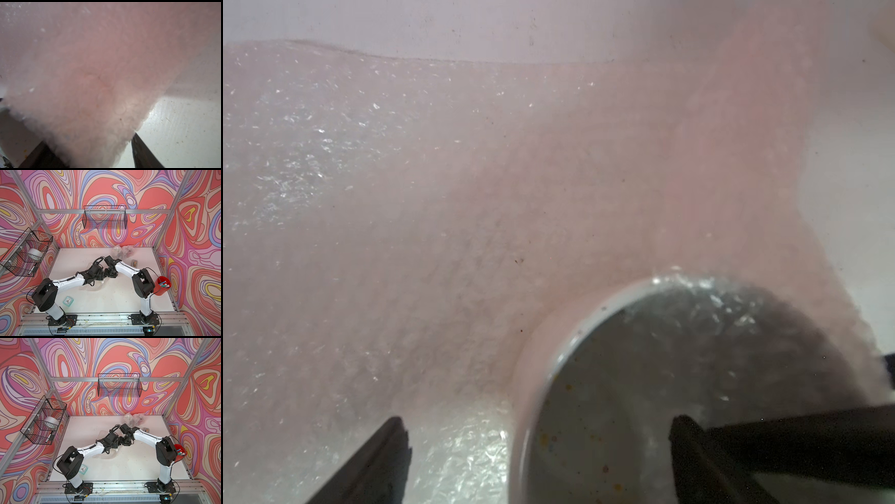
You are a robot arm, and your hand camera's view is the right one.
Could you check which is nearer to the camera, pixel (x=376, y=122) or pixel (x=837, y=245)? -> Pixel (x=376, y=122)
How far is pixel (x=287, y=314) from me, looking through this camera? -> 149mm
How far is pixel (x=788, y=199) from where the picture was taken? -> 202mm
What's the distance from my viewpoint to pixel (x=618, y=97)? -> 196mm
